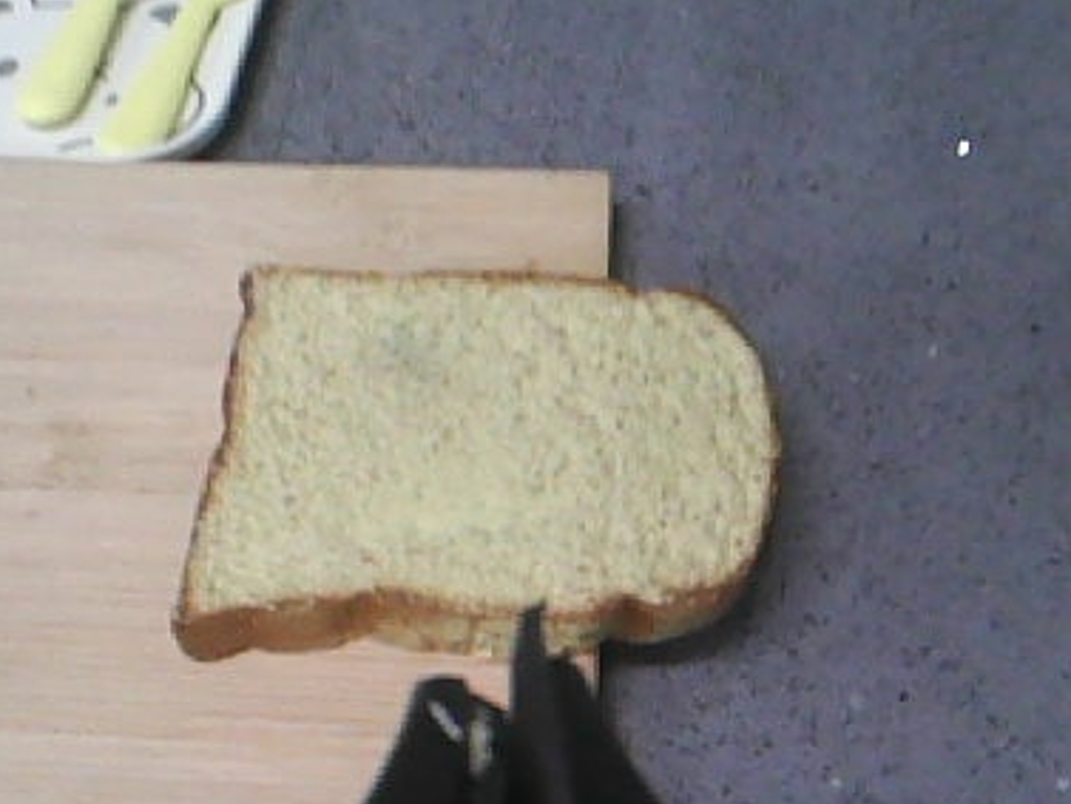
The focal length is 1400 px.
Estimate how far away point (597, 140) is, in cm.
46.9
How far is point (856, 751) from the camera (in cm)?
32.9
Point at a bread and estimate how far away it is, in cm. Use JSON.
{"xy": [458, 450], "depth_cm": 35.1}
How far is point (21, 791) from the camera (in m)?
0.32
